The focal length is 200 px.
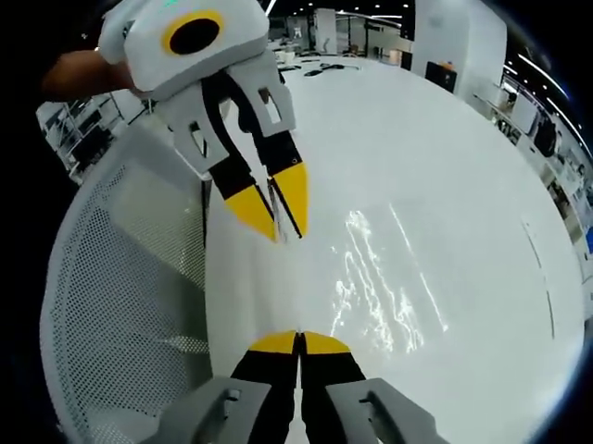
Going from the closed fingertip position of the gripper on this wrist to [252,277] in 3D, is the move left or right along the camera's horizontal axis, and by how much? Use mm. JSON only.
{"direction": "left", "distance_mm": 56}

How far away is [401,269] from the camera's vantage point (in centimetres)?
18.6

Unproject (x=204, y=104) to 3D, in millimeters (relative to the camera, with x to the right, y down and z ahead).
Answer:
(-55, -80, 87)

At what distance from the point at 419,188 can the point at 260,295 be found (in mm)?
257

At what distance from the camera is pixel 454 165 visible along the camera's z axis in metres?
0.272

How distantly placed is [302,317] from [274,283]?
0.142ft

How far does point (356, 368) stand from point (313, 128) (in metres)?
0.372

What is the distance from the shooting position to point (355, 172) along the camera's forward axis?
0.260 metres

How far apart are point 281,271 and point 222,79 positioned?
6.84 inches

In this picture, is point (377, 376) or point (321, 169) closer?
point (377, 376)

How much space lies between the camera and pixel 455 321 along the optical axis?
0.148 m

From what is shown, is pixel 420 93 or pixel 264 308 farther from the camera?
pixel 420 93

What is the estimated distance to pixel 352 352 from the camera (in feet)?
0.492

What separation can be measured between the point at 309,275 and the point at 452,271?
173 mm

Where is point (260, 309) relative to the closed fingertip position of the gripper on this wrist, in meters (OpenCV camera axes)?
(-0.046, 0.013, 0.048)

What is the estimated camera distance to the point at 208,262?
0.669 ft

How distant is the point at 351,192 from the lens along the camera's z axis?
24.1 cm

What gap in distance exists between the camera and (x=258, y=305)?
0.177 meters

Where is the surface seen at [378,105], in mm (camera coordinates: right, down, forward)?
(213, -345, 395)

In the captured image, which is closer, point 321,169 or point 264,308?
point 264,308

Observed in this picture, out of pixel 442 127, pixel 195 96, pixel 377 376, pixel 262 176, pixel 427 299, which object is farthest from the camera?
pixel 442 127

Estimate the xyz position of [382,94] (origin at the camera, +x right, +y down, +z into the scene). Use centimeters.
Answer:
(26.5, -44.7, 44.9)

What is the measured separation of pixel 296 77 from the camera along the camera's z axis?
563 mm

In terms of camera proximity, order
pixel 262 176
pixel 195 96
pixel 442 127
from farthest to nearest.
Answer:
pixel 442 127
pixel 262 176
pixel 195 96

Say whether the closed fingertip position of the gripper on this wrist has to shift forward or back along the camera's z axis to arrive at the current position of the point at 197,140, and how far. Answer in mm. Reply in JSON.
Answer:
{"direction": "back", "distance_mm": 28}

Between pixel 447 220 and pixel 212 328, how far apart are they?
1.032 feet

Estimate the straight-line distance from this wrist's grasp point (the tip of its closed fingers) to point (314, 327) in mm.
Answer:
46
